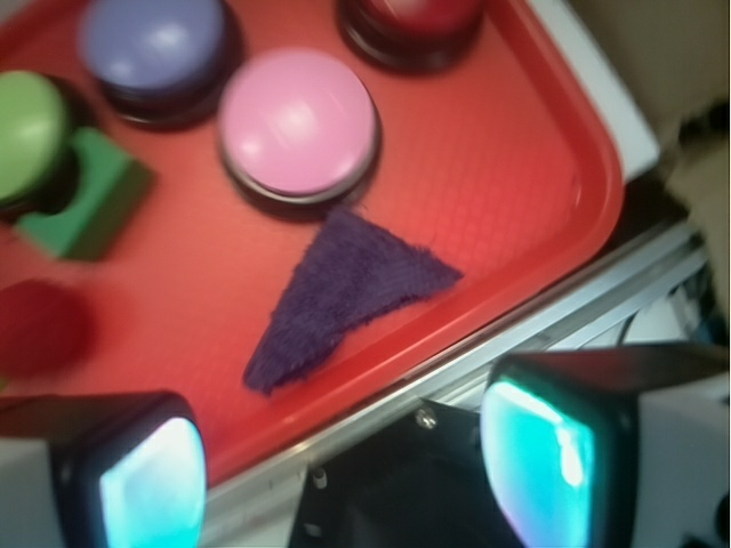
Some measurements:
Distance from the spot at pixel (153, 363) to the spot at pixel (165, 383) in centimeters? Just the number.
1.2
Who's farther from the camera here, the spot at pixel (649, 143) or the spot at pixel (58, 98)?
spot at pixel (649, 143)
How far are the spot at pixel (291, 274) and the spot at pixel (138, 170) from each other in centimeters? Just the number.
9.6
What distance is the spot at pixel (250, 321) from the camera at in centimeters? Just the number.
20.3
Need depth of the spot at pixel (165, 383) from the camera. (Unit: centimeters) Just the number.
20.0
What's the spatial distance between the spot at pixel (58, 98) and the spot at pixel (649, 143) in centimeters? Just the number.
34.3
